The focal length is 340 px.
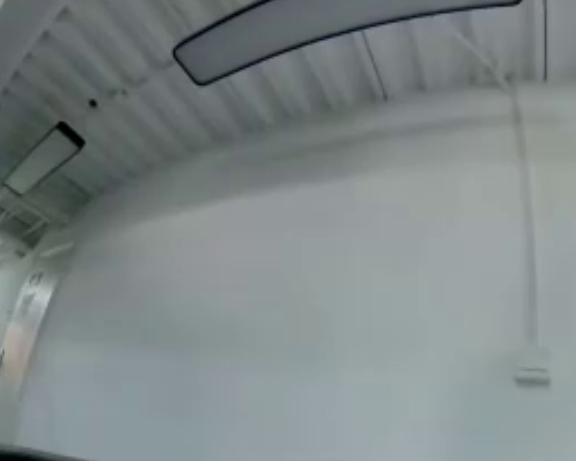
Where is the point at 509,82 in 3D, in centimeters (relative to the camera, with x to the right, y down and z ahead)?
(91.9, -73.3, 134.3)

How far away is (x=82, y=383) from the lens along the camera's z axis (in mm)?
1636

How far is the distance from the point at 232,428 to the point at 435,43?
168.8 cm

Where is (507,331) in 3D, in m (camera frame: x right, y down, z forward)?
(0.555, 0.236, 0.720)

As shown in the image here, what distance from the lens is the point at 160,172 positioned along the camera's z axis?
8.240 ft

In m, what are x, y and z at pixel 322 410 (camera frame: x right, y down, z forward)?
(0.078, 0.495, 0.861)

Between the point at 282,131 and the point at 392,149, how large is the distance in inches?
28.56

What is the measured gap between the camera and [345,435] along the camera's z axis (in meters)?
0.78

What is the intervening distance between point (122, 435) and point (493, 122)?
1.97m

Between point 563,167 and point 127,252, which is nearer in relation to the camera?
point 563,167

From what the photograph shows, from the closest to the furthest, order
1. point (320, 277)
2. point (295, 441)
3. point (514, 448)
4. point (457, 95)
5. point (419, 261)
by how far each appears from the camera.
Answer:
point (514, 448) → point (295, 441) → point (419, 261) → point (320, 277) → point (457, 95)

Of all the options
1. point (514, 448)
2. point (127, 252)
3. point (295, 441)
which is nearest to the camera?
point (514, 448)

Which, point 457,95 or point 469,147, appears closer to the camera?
point 469,147

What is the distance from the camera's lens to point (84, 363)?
5.645 ft

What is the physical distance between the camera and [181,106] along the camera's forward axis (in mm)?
2116

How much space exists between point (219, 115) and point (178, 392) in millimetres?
1529

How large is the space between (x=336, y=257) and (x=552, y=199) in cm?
74.3

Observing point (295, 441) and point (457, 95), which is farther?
point (457, 95)

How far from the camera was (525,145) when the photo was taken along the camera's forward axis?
107.7cm

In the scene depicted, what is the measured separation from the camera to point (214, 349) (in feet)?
4.02

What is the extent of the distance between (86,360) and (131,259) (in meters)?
0.60

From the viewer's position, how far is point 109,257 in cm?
221.5

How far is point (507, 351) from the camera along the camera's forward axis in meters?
0.69
